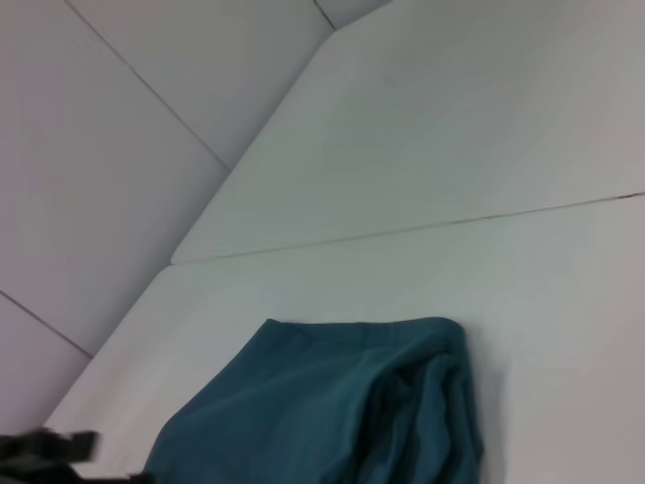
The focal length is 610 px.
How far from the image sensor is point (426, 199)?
1.937ft

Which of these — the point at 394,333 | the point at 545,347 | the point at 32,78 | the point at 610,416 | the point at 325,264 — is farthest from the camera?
the point at 32,78

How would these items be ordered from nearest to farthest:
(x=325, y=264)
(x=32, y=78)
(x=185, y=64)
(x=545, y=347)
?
(x=545, y=347) < (x=325, y=264) < (x=32, y=78) < (x=185, y=64)

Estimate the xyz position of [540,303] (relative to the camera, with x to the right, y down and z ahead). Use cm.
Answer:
(14.2, 3.9, 41.1)

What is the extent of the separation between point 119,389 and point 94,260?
25.3cm

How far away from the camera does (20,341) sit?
34.16 inches

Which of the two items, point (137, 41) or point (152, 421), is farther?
point (137, 41)

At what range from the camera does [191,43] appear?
102.9 centimetres

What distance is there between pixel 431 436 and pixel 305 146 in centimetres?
60.2

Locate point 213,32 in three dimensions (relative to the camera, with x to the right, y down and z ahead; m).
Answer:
(-0.197, -0.364, 1.055)

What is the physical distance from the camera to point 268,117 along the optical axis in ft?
3.734

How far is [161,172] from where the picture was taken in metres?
1.001

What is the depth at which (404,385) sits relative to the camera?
0.412m

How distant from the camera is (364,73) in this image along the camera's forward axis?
96.3cm

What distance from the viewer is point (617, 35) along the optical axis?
22.49 inches

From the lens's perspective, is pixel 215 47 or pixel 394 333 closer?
pixel 394 333

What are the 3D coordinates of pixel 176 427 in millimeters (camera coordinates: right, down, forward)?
(-145, 175, 589)

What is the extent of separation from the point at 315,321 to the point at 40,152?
1.777 feet

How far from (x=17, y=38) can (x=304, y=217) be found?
485 millimetres

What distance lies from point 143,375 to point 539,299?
0.502 m

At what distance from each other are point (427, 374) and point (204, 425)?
249mm

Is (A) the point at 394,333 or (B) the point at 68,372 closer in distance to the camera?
(A) the point at 394,333

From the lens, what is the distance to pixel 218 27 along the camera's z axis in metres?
1.061
